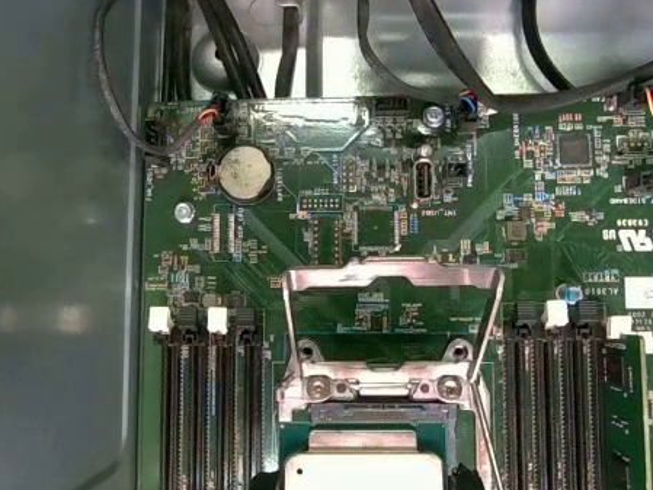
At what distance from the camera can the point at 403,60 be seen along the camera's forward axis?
0.235 metres

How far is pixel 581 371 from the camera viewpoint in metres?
0.202

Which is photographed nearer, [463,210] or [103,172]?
[103,172]

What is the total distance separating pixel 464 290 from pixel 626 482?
0.261 feet

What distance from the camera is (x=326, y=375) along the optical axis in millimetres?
204

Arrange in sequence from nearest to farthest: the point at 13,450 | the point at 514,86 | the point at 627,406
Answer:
the point at 13,450, the point at 627,406, the point at 514,86

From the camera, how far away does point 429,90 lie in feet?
0.764

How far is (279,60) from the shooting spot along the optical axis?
0.241 m

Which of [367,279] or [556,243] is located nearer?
[367,279]

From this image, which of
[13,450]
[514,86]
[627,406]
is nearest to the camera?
[13,450]

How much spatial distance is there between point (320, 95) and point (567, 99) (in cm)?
9.4

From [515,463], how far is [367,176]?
0.116 meters

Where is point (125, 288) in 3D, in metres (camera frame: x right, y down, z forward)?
(-0.073, 0.016, 0.209)

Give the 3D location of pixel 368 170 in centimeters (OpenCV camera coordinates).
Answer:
(1.6, -2.8, 21.7)

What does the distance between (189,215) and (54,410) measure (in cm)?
8.6

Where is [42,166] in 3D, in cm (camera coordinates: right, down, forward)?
(-7.6, -2.1, 15.3)

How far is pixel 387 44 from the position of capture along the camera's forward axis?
236mm

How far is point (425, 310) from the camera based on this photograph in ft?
0.693

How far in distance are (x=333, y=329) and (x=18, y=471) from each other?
11.0cm

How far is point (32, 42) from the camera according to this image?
0.148 metres

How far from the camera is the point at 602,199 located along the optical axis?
0.212 meters

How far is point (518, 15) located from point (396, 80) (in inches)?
2.22

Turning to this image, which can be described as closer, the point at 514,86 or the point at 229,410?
the point at 229,410
